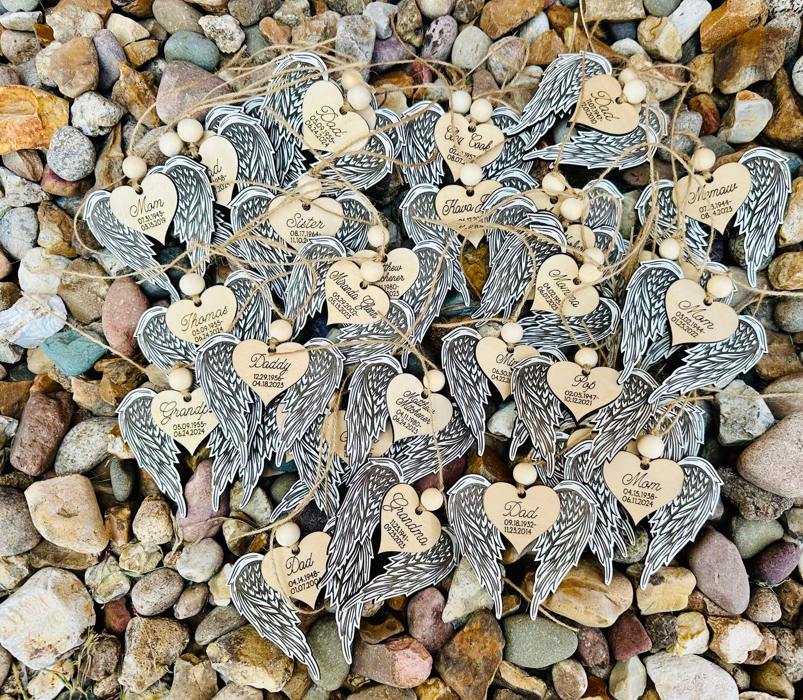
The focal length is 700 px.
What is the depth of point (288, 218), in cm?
49.1
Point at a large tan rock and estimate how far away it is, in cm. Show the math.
Location: (591, 595)
Edge pixels: (525, 586), (632, 594)
Size in the image = sqrt((632 - 525)^2 + (594 - 586)^2) = 107 px
True size: about 7.0 cm
Distance = focal length * true size / size in the image = 700 * 7.0 / 107 = 45.8 cm
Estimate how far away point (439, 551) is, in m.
0.473
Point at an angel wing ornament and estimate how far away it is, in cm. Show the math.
Location: (355, 542)
Edge pixels: (344, 656), (374, 457)
Size in the image = sqrt((374 - 344)^2 + (656 - 457)^2) = 201 px
True size: about 13.4 cm
Distance = focal length * true size / size in the image = 700 * 13.4 / 201 = 46.7 cm
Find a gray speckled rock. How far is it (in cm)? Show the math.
Location: (719, 571)
Edge pixels: (700, 530), (741, 613)
Size in the image = sqrt((741 - 700)^2 + (613 - 530)^2) = 93 px
True size: about 6.2 cm
Distance = focal length * true size / size in the image = 700 * 6.2 / 93 = 46.7 cm
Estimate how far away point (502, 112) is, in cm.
50.4
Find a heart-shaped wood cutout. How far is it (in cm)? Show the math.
Location: (521, 512)
Edge pixels: (483, 505), (557, 517)
Size in the image = sqrt((557 - 483)^2 + (517 - 505)^2) = 75 px
True size: about 4.9 cm
Distance = focal length * true size / size in the image = 700 * 4.9 / 75 = 45.7 cm
